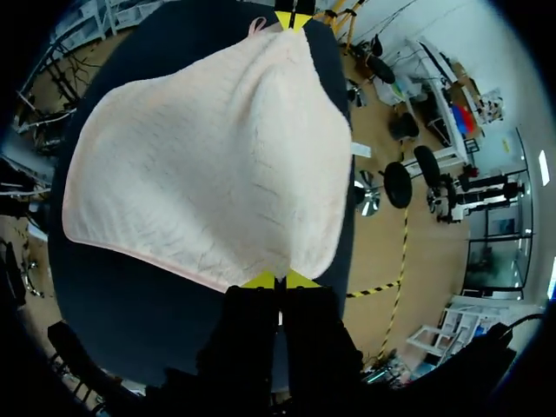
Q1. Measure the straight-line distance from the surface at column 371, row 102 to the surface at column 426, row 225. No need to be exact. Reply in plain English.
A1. I'd say 1.4 metres.

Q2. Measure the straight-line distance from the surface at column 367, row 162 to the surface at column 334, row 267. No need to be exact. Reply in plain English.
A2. I'd say 1.2 metres.

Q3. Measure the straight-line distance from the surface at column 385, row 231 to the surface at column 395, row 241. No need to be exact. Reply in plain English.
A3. I'd say 0.2 metres.

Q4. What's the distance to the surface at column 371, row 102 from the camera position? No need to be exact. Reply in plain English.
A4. About 1.4 metres from the camera.

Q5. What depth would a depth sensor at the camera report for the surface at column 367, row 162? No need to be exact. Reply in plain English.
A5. Around 1.3 metres.

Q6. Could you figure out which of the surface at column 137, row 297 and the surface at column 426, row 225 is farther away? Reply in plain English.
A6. The surface at column 426, row 225, it's more distant.

